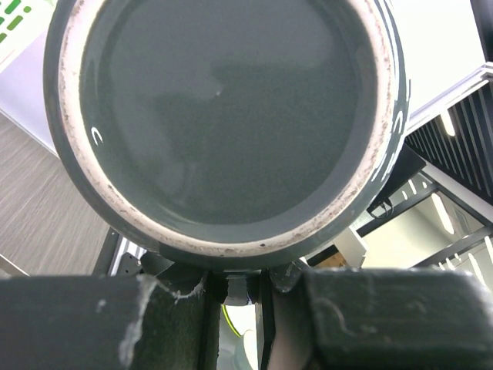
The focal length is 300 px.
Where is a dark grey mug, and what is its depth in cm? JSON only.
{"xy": [229, 131], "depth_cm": 7.6}
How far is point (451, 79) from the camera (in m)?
0.75
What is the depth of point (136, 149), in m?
0.08
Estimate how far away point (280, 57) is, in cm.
7.2
